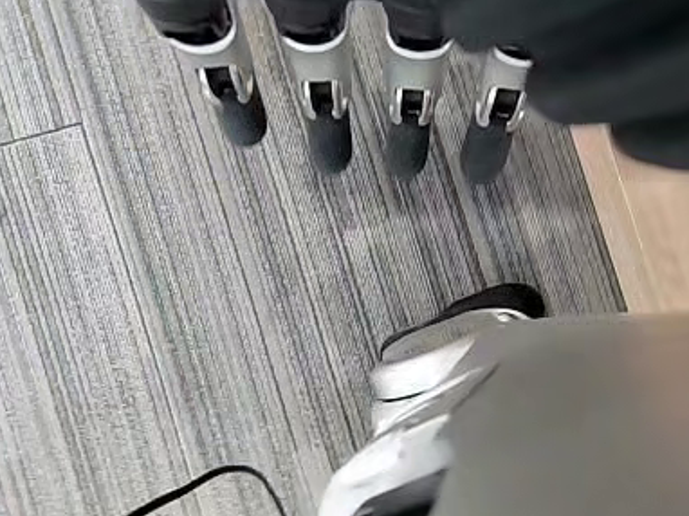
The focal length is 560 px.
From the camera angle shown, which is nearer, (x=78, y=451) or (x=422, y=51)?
(x=422, y=51)

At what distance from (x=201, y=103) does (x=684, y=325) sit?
59.3 cm

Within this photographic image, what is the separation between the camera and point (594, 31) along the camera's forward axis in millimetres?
62

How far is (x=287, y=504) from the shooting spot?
59.3 cm

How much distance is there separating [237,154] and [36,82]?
0.739ft

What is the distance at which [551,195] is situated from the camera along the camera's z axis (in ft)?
2.06

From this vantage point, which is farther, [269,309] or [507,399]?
[269,309]

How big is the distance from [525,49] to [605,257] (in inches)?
24.32

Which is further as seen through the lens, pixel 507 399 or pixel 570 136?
pixel 570 136

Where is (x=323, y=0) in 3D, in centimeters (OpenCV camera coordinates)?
(-0.3, -3.7, 8.5)

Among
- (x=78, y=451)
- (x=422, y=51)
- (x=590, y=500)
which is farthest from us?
(x=78, y=451)

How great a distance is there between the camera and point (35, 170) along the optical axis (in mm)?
626

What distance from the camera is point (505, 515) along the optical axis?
0.10m

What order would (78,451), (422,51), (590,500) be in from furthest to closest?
(78,451), (422,51), (590,500)

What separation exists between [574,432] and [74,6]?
0.70 m

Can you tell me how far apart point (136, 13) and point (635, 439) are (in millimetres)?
681

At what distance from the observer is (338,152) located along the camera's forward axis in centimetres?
18.3

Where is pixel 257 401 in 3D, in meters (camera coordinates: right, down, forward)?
(-0.093, 0.155, 0.604)

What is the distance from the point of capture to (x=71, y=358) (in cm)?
60.8

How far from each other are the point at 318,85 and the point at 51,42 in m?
0.60

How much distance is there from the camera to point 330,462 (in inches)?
23.52

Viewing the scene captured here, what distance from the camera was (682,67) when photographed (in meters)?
0.06

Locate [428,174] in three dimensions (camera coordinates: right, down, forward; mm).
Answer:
(94, -93, 629)
